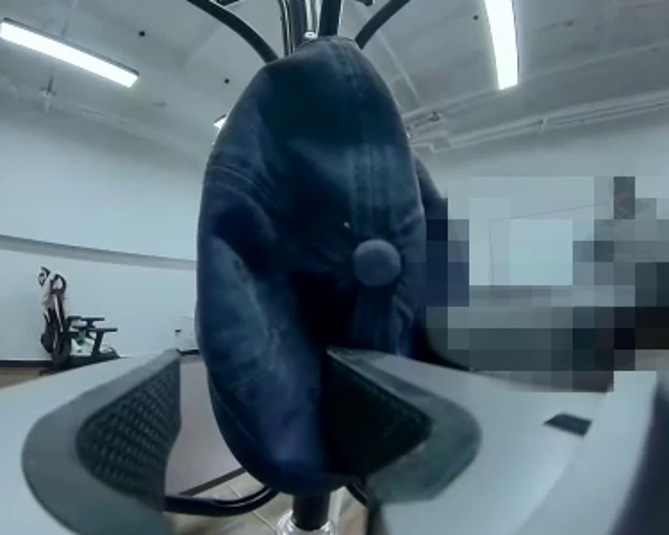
Query: Do you have the cap in sight? Yes or no?
Result: Yes
